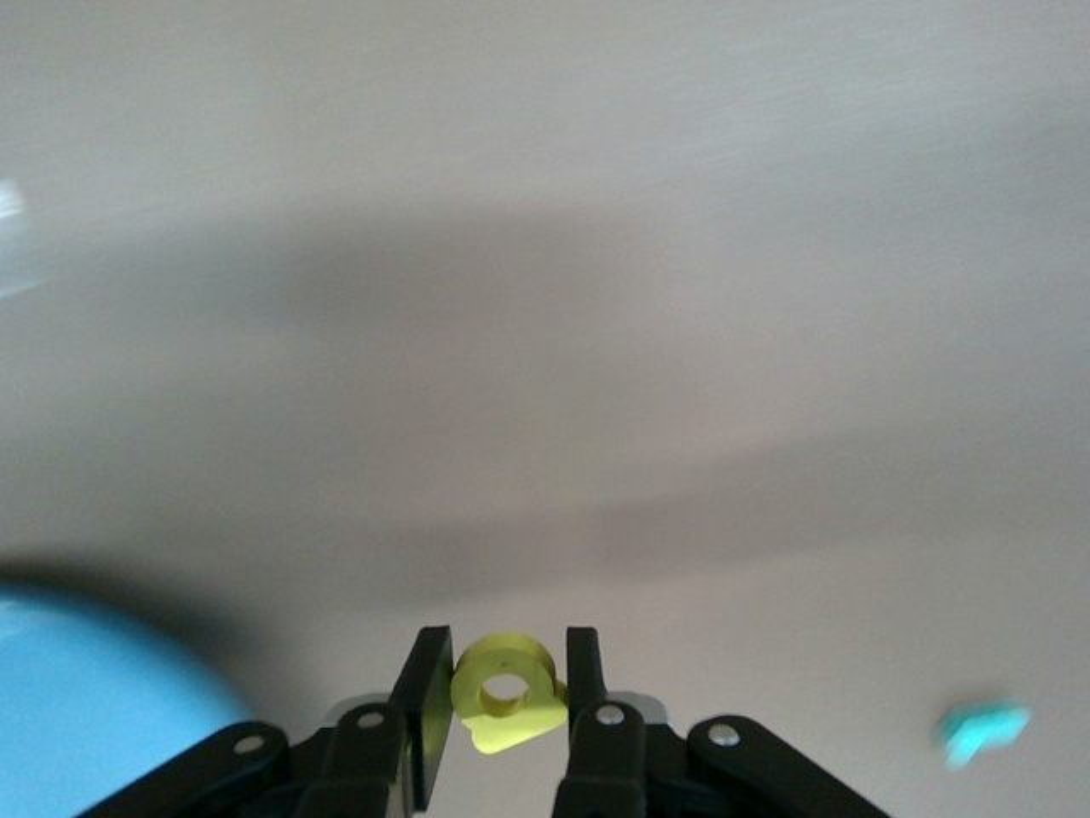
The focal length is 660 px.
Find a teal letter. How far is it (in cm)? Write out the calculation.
Pixel: (983, 730)
Edge pixels: (940, 745), (1021, 705)
Size in pixels = √((1021 − 940)² + (745 − 705)²) = 90 px
True size ≈ 3.4 cm
Depth = focal length × true size ÷ size in pixels = 660 × 3.4 ÷ 90 = 24.9 cm
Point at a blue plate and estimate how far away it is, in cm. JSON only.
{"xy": [84, 697], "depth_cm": 24.4}
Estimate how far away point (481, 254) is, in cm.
19.6
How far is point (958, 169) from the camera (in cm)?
18.8
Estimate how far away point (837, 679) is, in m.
0.247
